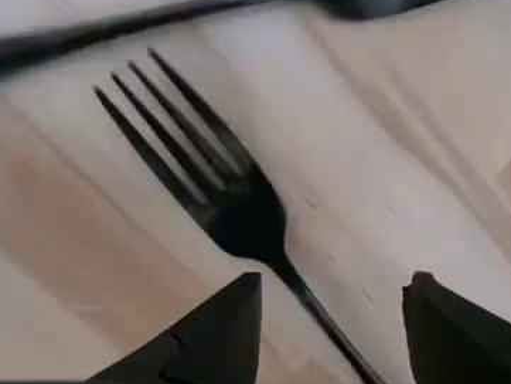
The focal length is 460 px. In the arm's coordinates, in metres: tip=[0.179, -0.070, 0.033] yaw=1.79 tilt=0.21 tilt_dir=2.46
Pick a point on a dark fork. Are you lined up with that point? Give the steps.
Dark fork: pixel (231, 203)
Where the gripper would land: (297, 241)
Offset right in the image: about -0.020 m
Offset up in the image: about 0.014 m
Image right, in the arm's axes = (cos(yaw), sin(yaw)) = (cos(1.79), sin(1.79)) = (-0.217, 0.976)
Image up, in the arm's axes = (-sin(yaw), cos(yaw)) = (-0.976, -0.217)
Move = offset right * image right + offset up * image up = -0.020 * (-0.217, 0.976) + 0.014 * (-0.976, -0.217) = (-0.009, -0.023) m
Goal = tip + move = (0.179, -0.070) + (-0.009, -0.023) = (0.170, -0.093) m
Distance to move = sqrt((-0.009)^2 + (-0.023)^2) = 0.025 m
Lined up (within 0.02 m)? 0.025 >= 0.02, so no
